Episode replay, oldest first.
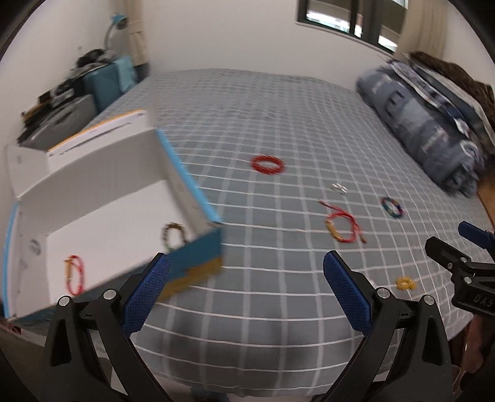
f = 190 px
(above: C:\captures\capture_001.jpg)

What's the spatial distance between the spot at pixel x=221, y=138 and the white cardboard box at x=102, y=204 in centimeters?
34.4 cm
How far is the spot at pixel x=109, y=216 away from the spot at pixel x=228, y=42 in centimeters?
115.1 cm
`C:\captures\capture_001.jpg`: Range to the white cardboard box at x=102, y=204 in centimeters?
30.1 cm
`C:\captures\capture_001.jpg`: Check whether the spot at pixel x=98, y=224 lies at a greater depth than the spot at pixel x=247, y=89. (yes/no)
no
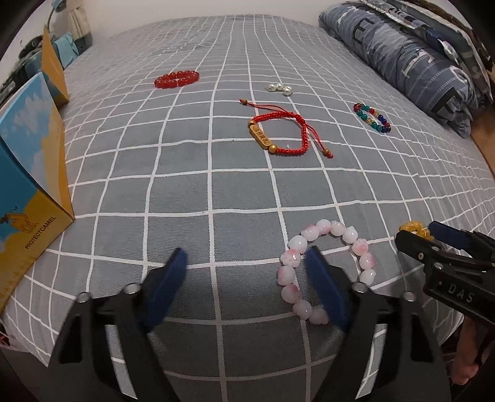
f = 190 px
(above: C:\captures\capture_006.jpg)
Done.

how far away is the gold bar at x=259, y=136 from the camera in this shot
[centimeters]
16.6 cm
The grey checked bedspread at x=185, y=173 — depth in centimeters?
14.8 cm
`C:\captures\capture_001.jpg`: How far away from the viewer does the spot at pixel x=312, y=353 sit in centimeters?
17.2 cm
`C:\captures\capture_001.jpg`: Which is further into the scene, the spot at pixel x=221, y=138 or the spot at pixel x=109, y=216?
the spot at pixel x=221, y=138
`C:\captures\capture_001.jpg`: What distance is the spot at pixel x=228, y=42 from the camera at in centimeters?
84.6 cm
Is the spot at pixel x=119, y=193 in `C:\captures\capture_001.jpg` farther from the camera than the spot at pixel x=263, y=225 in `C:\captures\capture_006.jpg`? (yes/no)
yes
